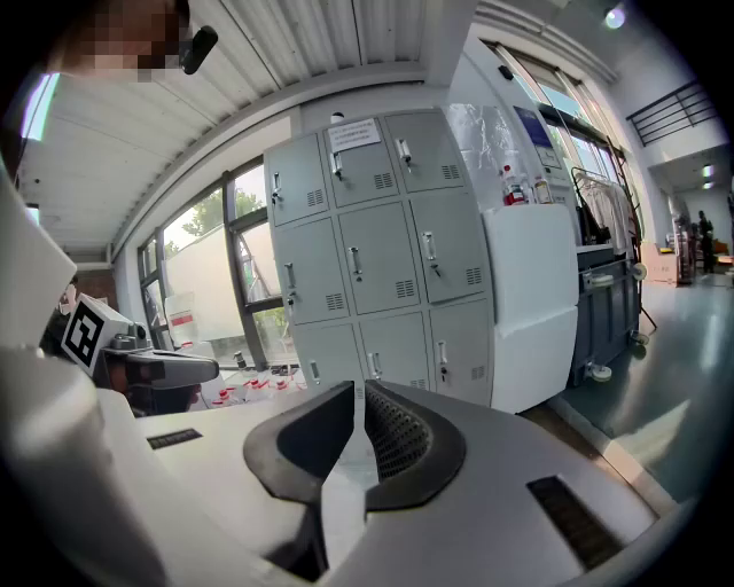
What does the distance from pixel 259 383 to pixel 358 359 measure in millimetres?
1015

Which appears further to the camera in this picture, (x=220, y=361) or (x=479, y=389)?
(x=220, y=361)

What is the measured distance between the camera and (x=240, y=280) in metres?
1.514

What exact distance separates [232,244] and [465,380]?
2.157 m

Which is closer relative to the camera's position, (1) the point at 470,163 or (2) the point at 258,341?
(1) the point at 470,163

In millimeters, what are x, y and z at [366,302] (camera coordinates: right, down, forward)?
(1, 35, 699)

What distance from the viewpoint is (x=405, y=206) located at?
64.1 cm

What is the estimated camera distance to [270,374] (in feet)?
4.759

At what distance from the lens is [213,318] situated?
5.442 ft

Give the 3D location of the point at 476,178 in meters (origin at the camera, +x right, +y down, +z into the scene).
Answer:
(0.513, -0.536, 0.637)

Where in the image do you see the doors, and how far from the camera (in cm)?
(365,263), 68.2 cm

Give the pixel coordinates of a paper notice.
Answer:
(353, 135)

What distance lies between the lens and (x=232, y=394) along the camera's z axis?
104.2 centimetres

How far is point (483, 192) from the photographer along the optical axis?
64.6 cm

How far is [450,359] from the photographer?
694mm

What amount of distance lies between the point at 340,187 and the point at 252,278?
1.413 meters

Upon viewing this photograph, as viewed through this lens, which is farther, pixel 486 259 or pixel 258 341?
pixel 258 341

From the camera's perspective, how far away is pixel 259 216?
1.388m

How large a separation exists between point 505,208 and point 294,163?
953 millimetres
